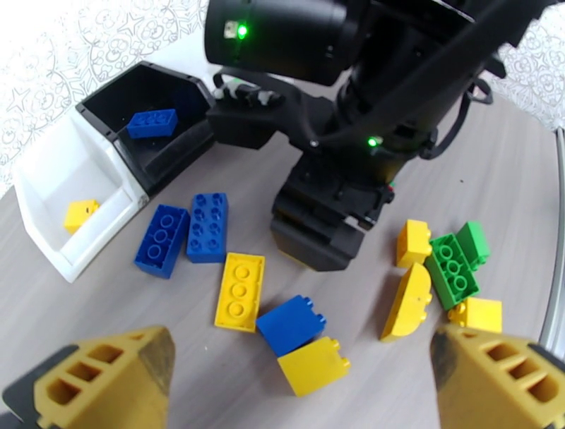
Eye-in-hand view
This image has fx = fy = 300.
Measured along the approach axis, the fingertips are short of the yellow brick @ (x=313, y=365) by 50 mm.
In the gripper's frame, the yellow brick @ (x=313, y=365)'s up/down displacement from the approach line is 91 mm down.
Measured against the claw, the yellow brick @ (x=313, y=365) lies right.
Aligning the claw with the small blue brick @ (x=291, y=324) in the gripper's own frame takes 4 mm left and 77 mm down.
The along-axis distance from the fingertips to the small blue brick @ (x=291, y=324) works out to 77 mm.
